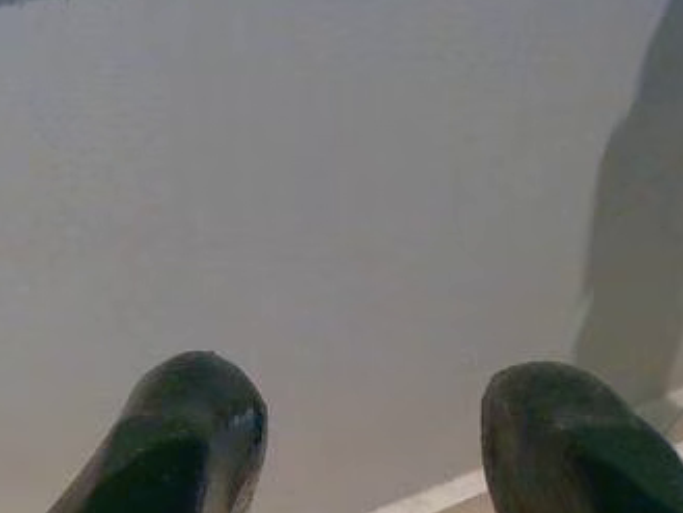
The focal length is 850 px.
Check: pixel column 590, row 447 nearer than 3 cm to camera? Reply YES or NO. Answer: NO
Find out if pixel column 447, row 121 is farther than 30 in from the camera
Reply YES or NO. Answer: NO
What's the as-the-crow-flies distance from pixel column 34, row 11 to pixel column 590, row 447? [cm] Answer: 20 cm
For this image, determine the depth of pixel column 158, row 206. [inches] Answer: 12 in
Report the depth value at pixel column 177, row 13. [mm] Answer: 243 mm
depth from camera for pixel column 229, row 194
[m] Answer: 0.31 m
